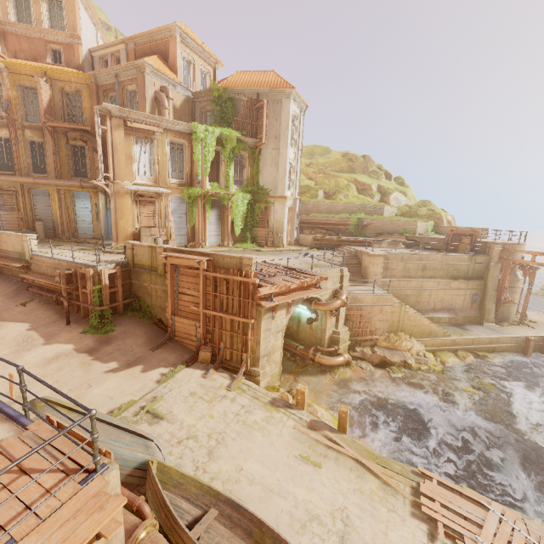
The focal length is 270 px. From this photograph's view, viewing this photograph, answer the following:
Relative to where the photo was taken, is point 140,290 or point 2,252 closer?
point 140,290

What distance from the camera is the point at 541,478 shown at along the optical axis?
1186 centimetres

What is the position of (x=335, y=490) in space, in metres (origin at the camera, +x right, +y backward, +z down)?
(1.98, -8.52, 6.83)

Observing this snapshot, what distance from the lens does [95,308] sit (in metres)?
13.5

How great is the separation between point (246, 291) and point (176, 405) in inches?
205

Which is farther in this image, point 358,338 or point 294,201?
point 294,201

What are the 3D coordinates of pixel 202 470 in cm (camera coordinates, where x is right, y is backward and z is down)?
(-210, -824, 601)

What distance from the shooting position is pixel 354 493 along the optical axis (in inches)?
337

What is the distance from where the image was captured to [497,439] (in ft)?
44.8

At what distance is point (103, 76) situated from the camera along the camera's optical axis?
830 inches

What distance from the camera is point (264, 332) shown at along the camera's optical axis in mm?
12562

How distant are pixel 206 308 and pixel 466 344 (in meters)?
19.8

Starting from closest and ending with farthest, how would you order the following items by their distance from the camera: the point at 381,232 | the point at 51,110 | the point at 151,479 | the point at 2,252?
the point at 151,479 < the point at 2,252 < the point at 51,110 < the point at 381,232

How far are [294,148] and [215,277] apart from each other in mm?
17436

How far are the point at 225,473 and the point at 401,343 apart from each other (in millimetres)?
14998

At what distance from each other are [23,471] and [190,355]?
9319mm

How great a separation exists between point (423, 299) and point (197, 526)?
21.8 meters

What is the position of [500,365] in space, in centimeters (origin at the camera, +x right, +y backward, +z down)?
(1750, -2086, 720)

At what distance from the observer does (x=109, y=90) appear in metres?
21.4

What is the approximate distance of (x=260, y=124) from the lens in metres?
22.7

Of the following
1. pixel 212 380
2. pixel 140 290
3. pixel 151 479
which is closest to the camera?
pixel 151 479

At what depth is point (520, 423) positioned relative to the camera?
47.4ft

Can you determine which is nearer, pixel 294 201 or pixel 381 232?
pixel 294 201
